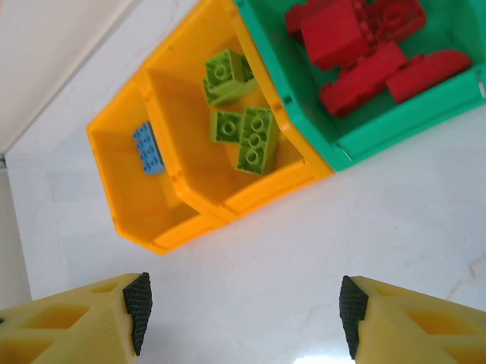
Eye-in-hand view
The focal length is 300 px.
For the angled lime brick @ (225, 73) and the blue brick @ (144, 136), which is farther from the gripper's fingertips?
blue brick
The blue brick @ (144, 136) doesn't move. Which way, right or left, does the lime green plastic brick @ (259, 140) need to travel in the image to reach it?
left
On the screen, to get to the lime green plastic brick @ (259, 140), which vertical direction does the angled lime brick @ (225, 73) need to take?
down
